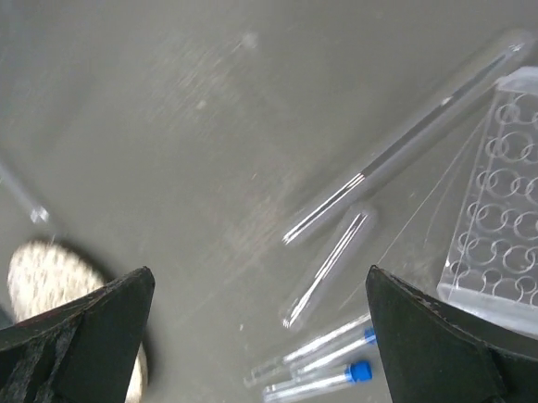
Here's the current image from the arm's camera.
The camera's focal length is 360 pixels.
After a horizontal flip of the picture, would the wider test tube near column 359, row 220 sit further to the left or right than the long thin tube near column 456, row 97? right
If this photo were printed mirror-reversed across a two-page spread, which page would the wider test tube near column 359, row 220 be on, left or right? left
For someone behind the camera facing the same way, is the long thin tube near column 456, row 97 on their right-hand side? yes
